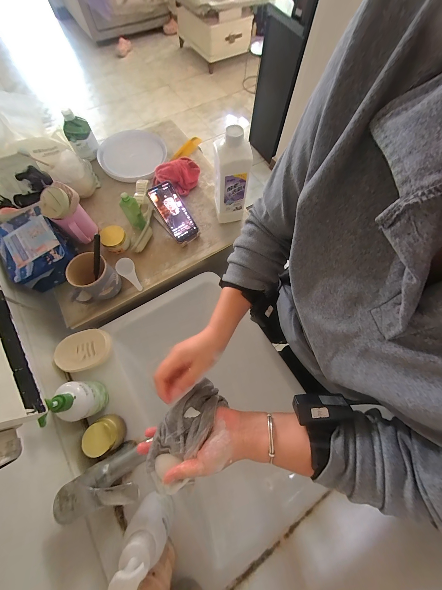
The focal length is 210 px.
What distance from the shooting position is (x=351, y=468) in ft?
0.806

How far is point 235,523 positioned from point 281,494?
11.5 cm

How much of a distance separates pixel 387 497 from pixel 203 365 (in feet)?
0.848

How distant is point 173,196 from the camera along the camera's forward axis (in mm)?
569

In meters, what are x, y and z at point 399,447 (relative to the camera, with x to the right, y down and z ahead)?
(0.211, 0.180, 0.243)

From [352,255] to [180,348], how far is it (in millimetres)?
258

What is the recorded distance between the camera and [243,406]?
0.496 metres

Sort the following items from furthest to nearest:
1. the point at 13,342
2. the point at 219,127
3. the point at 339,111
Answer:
the point at 219,127, the point at 13,342, the point at 339,111

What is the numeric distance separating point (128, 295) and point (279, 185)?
441mm

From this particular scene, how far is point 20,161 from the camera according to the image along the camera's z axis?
1.801ft

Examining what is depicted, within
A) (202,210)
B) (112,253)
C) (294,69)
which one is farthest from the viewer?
(294,69)

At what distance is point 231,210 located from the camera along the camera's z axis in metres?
0.583

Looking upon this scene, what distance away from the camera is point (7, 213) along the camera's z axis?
0.525 m

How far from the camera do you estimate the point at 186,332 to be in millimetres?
629

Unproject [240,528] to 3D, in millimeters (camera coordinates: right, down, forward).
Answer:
(40, 488, 431)

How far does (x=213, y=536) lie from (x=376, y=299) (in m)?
0.575

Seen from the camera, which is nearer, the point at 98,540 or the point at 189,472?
the point at 189,472

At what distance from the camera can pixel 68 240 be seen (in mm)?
543

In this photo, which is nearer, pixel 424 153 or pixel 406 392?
pixel 424 153

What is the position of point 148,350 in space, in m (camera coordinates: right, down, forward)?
(-0.202, 0.154, 0.575)

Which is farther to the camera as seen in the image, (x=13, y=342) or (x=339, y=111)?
(x=13, y=342)

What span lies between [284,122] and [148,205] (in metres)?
1.399

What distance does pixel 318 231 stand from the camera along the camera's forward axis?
222 millimetres
